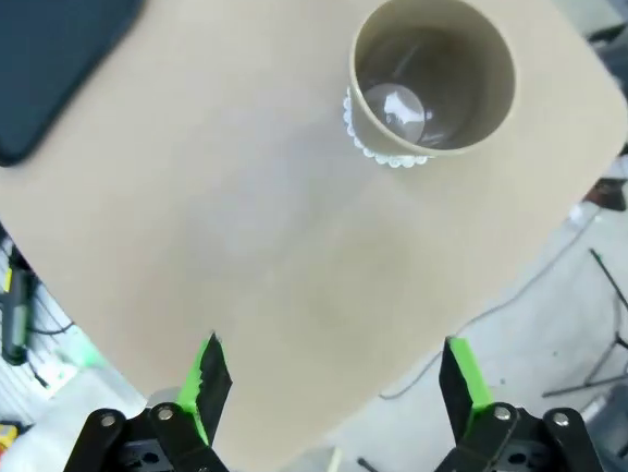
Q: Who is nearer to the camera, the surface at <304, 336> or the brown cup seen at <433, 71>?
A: brown cup seen at <433, 71>
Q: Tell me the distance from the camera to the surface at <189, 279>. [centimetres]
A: 35.4
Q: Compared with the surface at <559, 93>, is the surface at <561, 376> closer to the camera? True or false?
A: false
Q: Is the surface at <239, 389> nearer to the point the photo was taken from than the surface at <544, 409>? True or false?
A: true
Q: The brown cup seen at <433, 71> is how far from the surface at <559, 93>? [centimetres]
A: 16.1
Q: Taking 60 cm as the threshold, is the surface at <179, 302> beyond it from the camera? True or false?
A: false
